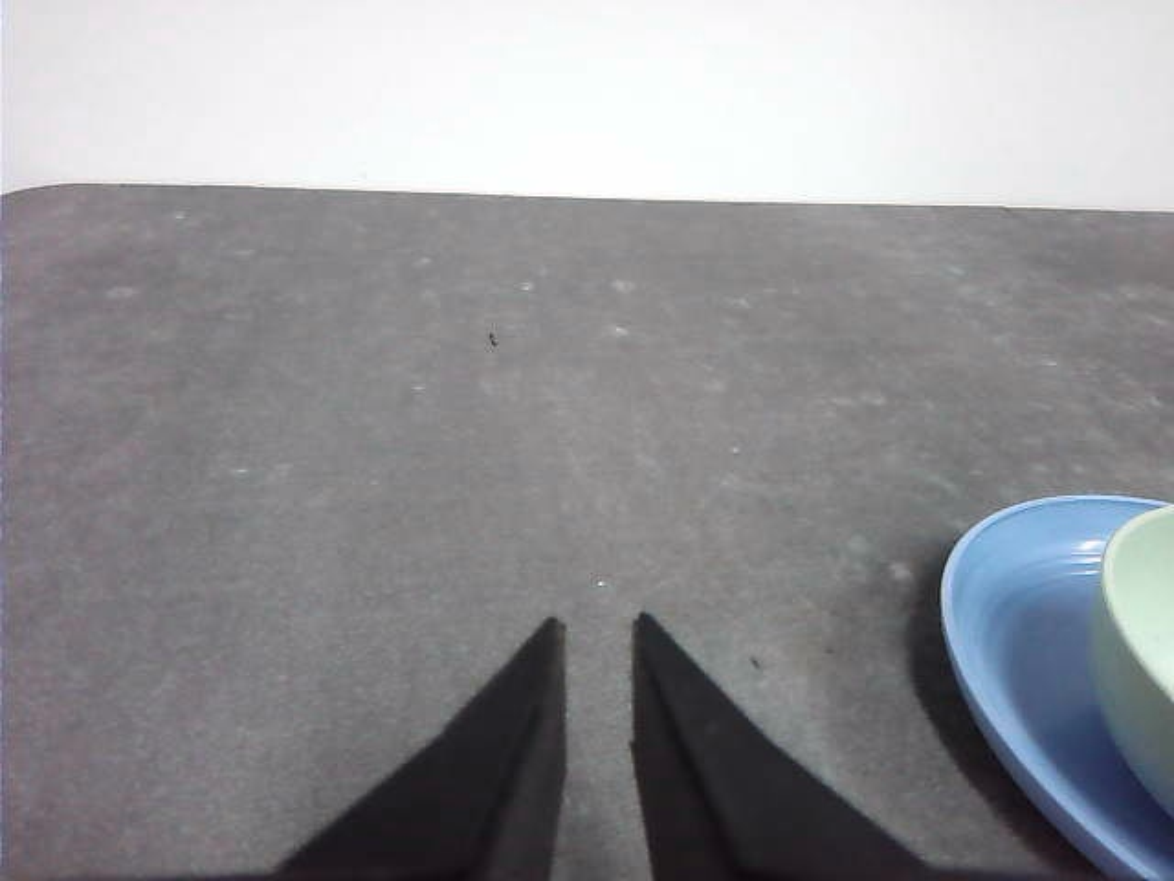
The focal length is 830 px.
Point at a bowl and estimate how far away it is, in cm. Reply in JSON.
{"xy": [1140, 674], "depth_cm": 21.1}
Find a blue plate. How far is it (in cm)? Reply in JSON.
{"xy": [1020, 577], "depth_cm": 31.7}
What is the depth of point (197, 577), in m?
0.30
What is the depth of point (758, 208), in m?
0.74
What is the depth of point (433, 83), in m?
0.66
